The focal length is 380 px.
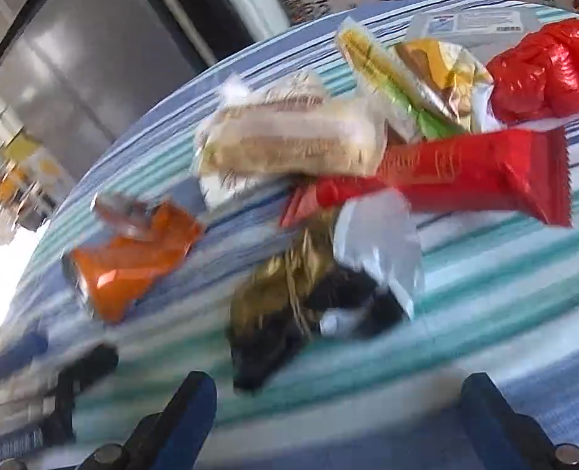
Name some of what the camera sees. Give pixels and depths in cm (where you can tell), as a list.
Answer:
- white flat packet (472,22)
- red wrapper (472,175)
- can (127,263): 18.9 cm
- yellow-green wrapper (386,72)
- beige bread wrapper (286,139): 16.8 cm
- red plastic bag (564,69): 13.5 cm

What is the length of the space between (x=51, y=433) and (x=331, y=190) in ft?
0.768

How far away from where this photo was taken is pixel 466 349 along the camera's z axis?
127 millimetres

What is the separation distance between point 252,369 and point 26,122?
1257 millimetres

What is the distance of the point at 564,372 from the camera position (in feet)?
0.339

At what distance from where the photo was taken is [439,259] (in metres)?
0.156

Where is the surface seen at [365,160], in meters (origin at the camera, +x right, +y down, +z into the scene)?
(0.031, -0.032, 0.157)

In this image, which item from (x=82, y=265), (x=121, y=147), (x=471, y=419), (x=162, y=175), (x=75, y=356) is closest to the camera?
(x=471, y=419)

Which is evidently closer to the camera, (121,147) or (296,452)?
(296,452)

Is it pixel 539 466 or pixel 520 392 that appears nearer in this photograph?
pixel 539 466

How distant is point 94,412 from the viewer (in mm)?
194

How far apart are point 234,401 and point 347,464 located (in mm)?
60

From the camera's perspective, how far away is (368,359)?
14.4 centimetres

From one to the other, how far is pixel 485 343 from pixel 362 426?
0.056m

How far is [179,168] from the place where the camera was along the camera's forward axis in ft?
1.061

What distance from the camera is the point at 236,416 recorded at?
0.501 feet

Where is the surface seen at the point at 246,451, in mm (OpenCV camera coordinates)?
(-20, 88, 140)

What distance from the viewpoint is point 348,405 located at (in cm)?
13.6
